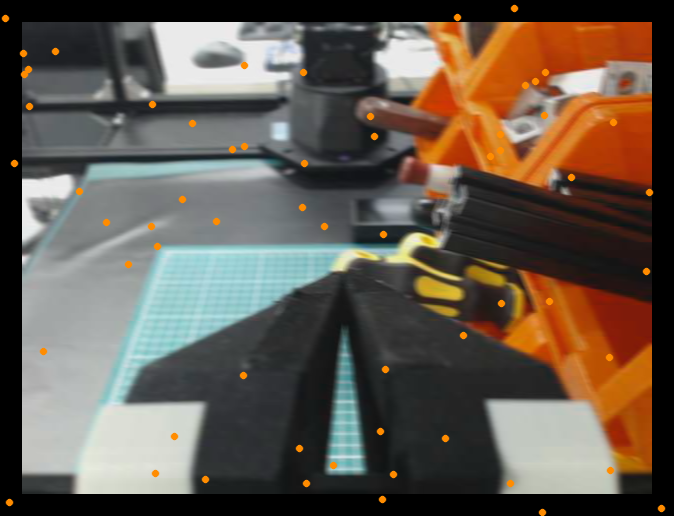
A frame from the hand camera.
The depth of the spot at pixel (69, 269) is 24.6 inches.
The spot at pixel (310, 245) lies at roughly 25.6 inches from the camera.
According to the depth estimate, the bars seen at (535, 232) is 7.6 inches from the camera.
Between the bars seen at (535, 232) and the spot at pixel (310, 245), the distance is 18.3 inches.
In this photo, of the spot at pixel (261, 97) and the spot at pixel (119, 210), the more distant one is the spot at pixel (261, 97).
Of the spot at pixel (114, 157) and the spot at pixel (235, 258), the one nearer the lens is the spot at pixel (235, 258).
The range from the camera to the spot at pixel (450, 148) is 17.3 inches.
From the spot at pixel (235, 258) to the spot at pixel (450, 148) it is 10.8 inches.
